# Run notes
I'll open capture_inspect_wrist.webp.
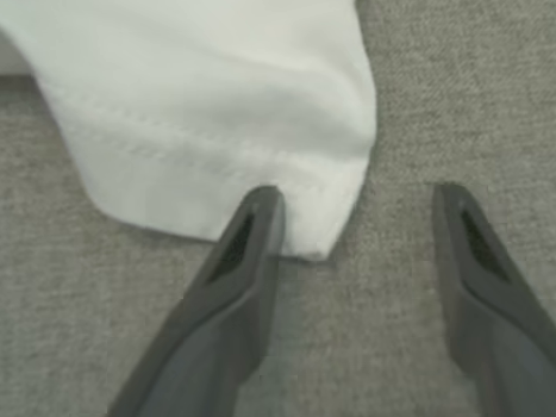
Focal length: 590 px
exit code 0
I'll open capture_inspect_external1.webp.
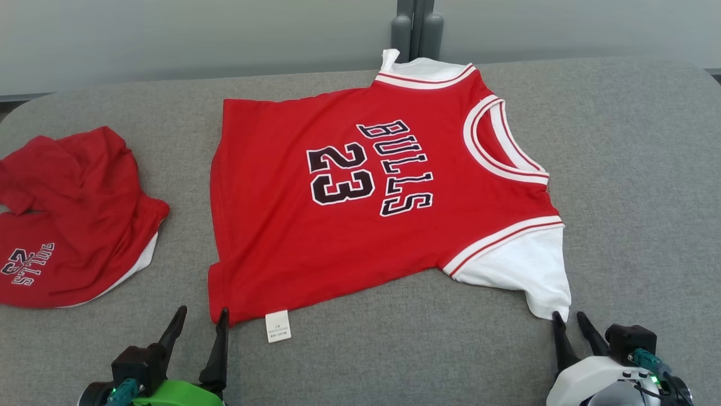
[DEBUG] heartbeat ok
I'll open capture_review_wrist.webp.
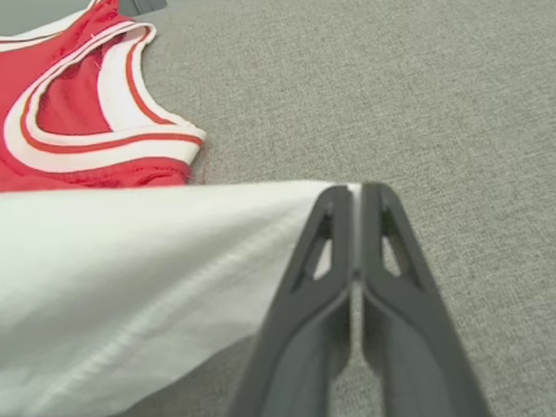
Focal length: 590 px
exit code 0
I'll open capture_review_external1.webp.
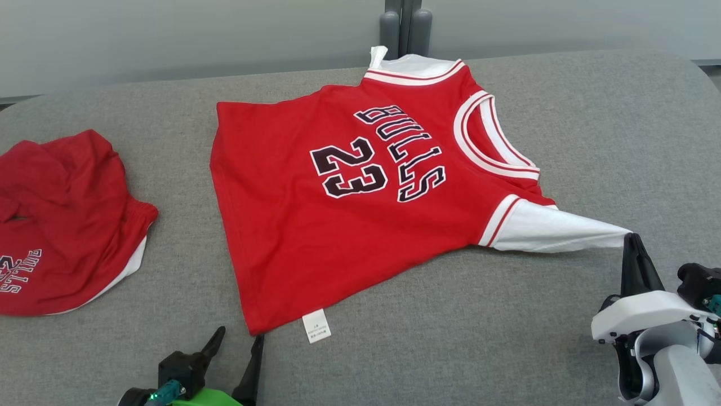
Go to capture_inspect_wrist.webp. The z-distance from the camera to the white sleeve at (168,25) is 11.4 cm.
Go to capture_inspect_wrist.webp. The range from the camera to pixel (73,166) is 10.9 cm.
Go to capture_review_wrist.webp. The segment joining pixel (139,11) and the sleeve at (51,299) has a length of 59.7 cm.
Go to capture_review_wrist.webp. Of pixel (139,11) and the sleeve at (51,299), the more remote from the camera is pixel (139,11).
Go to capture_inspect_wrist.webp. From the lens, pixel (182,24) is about 11.4 cm away.
